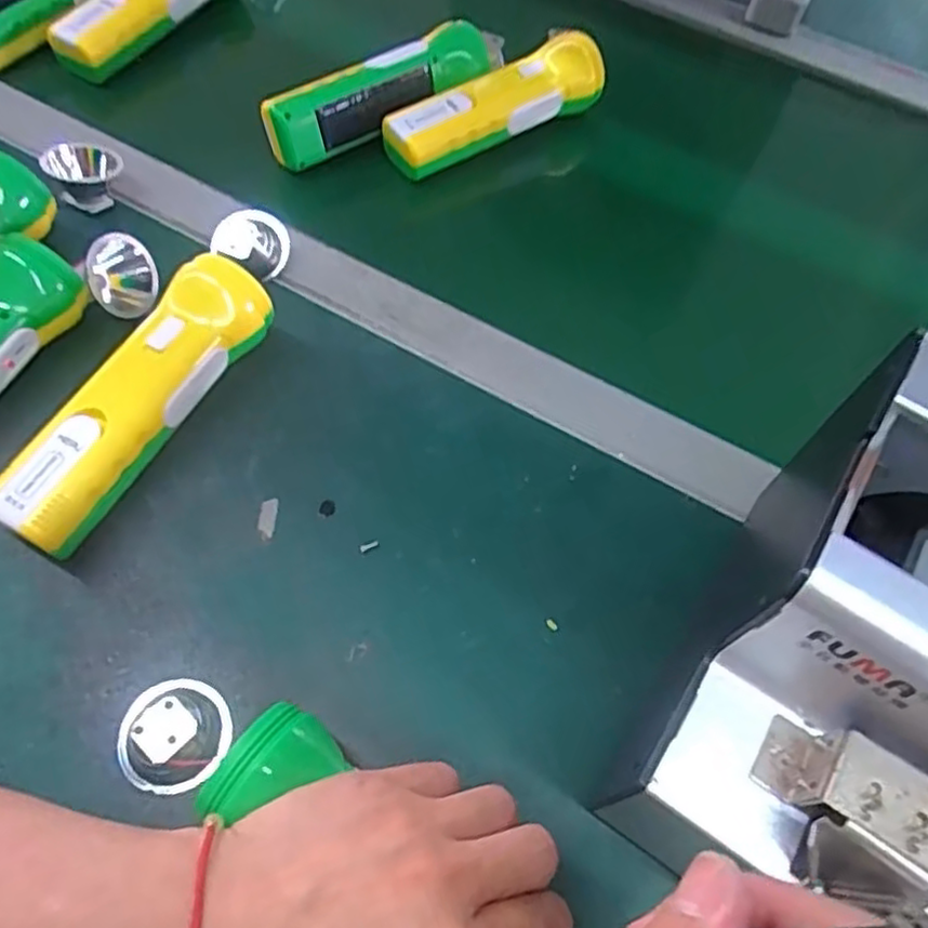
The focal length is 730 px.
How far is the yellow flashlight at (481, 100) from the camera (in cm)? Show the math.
Edge pixels: (391, 161), (602, 55)
Real size ≈ 16.5 cm
Size in pixels = √((602 - 391)² + (161 - 55)²) = 236 px
Depth = focal length × real size / size in pixels = 730 × 16.5 / 236 = 51.0 cm
